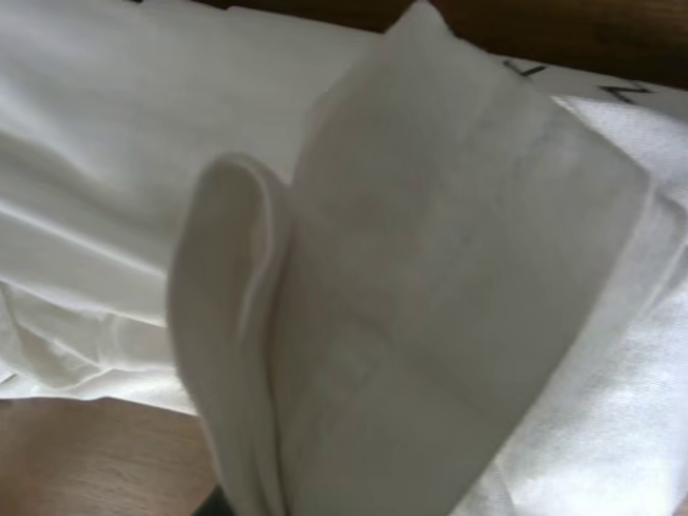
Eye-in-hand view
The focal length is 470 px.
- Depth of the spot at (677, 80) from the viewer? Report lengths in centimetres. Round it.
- ~14 cm
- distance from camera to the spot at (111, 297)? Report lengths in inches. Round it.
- ~6 in
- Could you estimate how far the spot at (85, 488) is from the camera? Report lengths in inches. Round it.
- ~9 in
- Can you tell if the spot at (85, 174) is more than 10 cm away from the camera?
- yes
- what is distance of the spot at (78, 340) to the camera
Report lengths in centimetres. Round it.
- ~18 cm
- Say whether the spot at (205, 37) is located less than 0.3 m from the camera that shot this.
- yes
